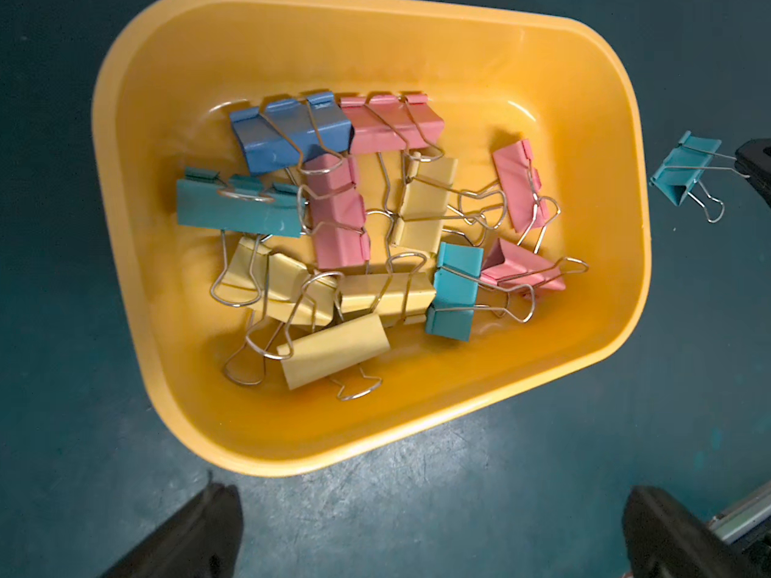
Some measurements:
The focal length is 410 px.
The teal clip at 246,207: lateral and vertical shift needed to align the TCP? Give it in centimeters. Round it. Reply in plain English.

Needs 8 cm left and 3 cm up to point at the teal clip at 246,207.

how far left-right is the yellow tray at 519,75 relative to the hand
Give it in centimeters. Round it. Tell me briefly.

Best guess: 5 cm right.

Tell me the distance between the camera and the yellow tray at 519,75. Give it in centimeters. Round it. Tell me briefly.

Looks like 23 cm.

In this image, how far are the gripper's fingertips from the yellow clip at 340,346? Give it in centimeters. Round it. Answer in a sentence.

It's 11 cm.

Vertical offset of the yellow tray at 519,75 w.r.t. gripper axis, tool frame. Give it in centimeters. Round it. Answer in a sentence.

Go 8 cm up.

